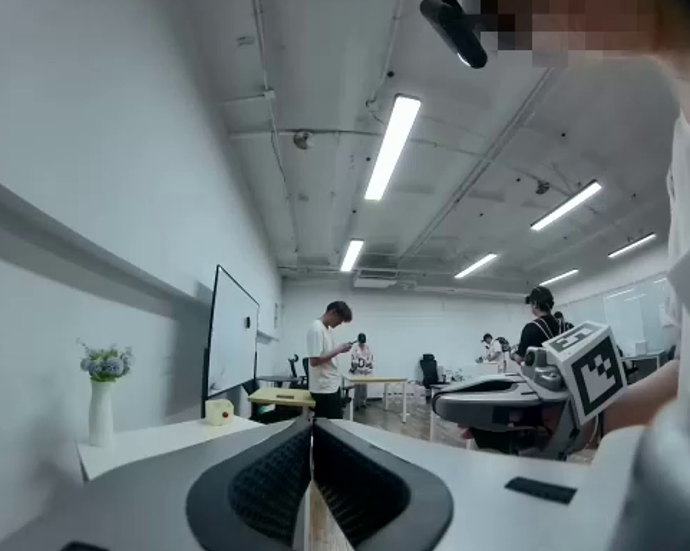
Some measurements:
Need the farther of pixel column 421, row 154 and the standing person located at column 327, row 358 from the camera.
pixel column 421, row 154
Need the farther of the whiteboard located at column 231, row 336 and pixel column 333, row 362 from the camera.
pixel column 333, row 362
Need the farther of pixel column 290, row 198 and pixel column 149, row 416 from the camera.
pixel column 290, row 198
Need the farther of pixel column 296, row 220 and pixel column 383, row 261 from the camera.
pixel column 383, row 261
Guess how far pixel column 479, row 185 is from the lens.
3.29 m
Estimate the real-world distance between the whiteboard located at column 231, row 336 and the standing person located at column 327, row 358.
0.89 m
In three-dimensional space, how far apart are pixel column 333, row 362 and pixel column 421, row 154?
2.84 m
